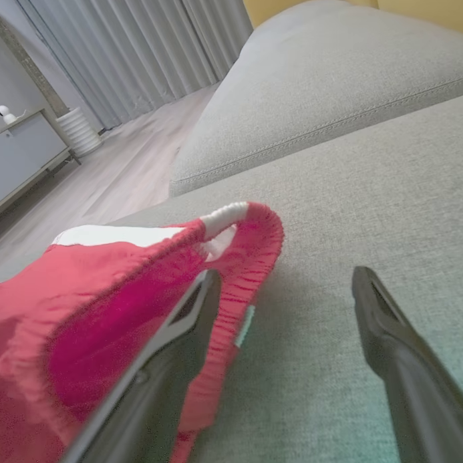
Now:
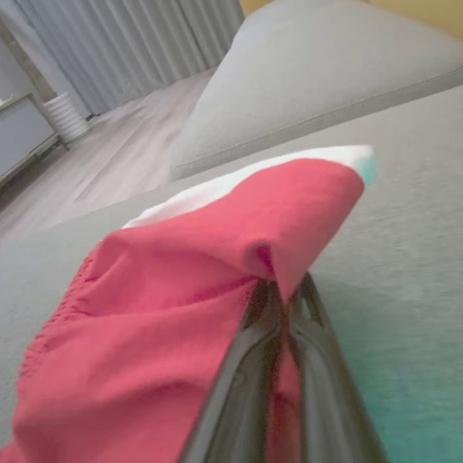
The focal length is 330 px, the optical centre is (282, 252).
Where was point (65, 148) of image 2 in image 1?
[77, 162]
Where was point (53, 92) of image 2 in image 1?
[65, 107]
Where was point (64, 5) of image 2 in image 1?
[77, 23]
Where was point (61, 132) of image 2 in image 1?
[73, 147]
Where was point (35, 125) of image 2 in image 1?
[47, 140]
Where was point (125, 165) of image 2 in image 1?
[134, 178]
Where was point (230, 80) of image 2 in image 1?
[235, 90]
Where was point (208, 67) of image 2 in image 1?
[217, 79]
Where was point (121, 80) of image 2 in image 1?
[132, 94]
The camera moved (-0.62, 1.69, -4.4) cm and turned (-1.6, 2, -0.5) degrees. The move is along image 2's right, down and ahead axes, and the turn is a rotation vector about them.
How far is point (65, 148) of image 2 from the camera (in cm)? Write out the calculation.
Same point in image 1: (77, 162)
Lens distortion: small
Without the rotation = (77, 162) rotated by (1.6, -2, 0.5) degrees = (60, 148)
Shift in x = 60 - 65 = -5 px, too small to triangulate
Depth by eye: about 280.1 cm
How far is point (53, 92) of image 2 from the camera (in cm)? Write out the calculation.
Same point in image 1: (65, 107)
Lens distortion: too large to triangulate
Depth by eye: about 284.6 cm
